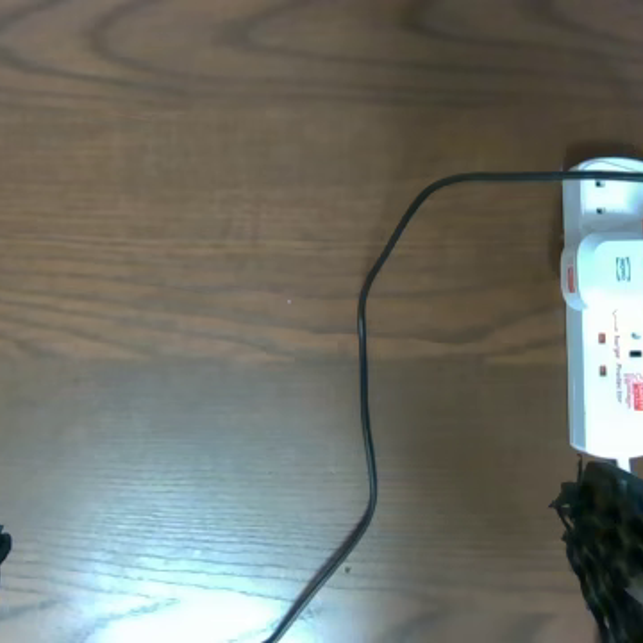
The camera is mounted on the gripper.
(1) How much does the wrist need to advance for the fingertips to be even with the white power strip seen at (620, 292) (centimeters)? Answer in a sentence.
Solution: The remaining forward travel before the fingers are even with the white power strip seen at (620, 292) is 26.8 centimeters.
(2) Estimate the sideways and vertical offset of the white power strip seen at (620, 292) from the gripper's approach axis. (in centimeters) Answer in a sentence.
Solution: To center the white power strip seen at (620, 292) on the tool axis, the gripper moves 22.6 centimeters right and 6.5 centimeters down.
